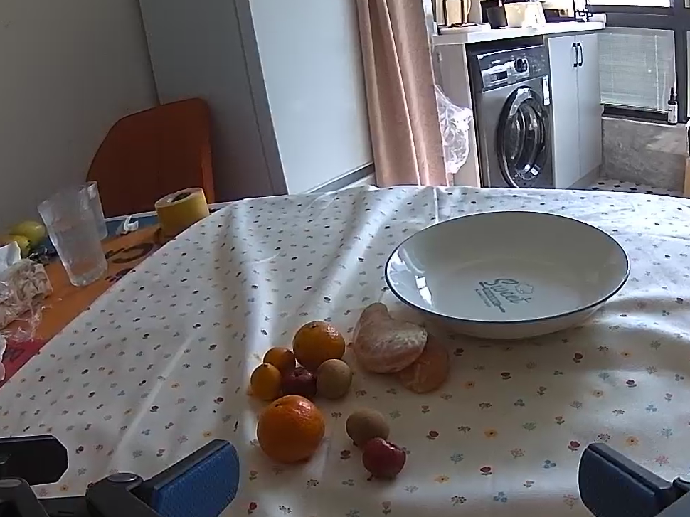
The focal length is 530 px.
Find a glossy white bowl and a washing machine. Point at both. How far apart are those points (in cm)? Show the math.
Glossy white bowl: pixel (496, 274), depth: about 48.8 cm
Washing machine: pixel (507, 71), depth: about 186.5 cm
Gap across the image: about 95.9 cm
Depth gap = 186.5 - 48.8 = 137.7 cm
Total distance = sqrt(gap across the image^2 + depth gap^2) = sqrt(95.9^2 + 137.7^2) = 167.8 cm
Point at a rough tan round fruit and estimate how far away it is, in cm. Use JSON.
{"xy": [365, 424], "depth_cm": 32.1}
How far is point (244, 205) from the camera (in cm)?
79.3
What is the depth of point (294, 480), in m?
0.31
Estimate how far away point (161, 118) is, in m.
1.29
